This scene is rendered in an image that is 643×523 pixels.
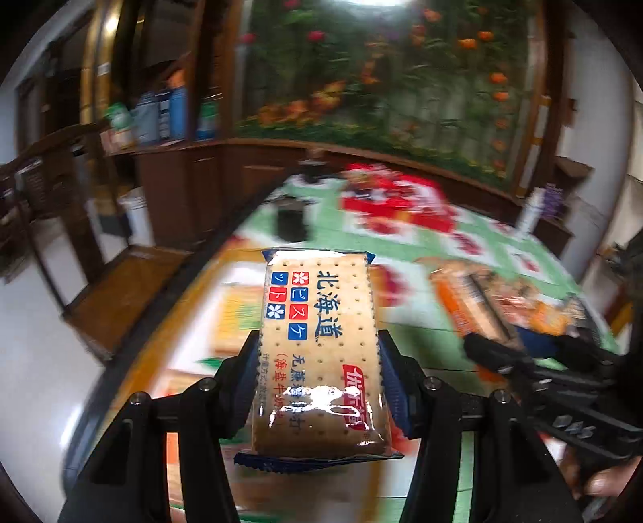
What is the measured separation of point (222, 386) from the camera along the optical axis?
0.243 feet

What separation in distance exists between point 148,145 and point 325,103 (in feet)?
3.658

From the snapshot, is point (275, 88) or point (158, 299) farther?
point (275, 88)

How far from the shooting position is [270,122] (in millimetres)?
1190

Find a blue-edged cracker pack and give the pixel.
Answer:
[320,342]

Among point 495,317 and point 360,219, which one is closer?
point 495,317

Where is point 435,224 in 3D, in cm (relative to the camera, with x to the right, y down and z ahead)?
(25.2, -10.0, 49.1)

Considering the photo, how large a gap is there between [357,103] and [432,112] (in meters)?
0.430

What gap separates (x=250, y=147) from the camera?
4.041 ft

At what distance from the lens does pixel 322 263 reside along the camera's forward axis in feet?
0.448

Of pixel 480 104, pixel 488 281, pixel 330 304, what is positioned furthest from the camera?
pixel 480 104

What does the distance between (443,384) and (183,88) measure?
1730 millimetres

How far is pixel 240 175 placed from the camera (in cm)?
134.3

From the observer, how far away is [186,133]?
1.181m

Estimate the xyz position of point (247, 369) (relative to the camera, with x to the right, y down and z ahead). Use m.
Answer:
(-0.028, 0.038, 0.088)

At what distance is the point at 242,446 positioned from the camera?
0.148 meters

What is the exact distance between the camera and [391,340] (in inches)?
4.19

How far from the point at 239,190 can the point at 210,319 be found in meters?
1.354
